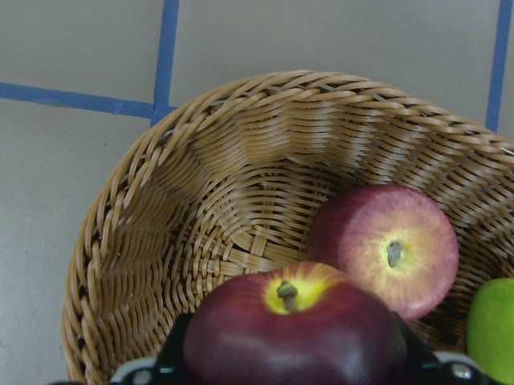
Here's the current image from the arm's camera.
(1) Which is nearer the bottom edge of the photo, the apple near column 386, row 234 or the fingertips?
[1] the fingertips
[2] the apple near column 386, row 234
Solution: 1
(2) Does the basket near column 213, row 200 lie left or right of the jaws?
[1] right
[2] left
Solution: 2
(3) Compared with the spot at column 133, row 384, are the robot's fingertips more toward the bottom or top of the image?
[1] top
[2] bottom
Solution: 1
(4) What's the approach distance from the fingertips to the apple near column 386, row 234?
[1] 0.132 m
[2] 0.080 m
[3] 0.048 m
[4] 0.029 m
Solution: 4
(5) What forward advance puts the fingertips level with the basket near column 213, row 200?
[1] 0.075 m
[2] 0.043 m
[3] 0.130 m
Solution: 1
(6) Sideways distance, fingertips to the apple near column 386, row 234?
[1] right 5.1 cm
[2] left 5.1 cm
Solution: 1
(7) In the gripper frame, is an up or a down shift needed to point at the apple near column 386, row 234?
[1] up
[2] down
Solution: 1
